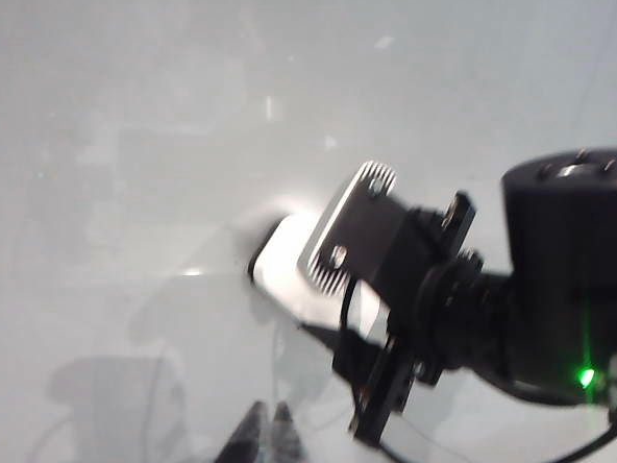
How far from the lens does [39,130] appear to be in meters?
0.265

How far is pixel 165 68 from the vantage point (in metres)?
0.275

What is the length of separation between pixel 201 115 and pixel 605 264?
22.8 centimetres

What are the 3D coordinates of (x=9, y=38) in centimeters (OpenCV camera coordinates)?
(-15.2, -9.9, 24.3)

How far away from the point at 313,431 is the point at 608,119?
0.398 metres

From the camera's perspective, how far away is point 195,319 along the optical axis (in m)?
0.355

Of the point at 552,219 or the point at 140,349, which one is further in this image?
the point at 140,349

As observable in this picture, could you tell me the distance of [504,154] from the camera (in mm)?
398

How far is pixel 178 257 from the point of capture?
1.077 ft

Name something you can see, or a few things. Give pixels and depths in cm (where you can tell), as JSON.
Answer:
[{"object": "board", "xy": [130, 136], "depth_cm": 28.4}, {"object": "eraser", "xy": [284, 266]}]

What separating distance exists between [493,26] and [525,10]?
3.0 cm

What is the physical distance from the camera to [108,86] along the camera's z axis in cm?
26.8

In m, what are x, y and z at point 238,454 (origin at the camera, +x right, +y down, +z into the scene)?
(-0.012, 0.038, 0.081)

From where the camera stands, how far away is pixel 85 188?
0.287 metres

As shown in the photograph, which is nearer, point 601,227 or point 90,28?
point 601,227

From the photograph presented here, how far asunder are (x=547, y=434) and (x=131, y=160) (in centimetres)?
63.7

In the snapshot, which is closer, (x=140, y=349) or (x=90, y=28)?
(x=90, y=28)

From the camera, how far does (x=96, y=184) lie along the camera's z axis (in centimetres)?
28.8
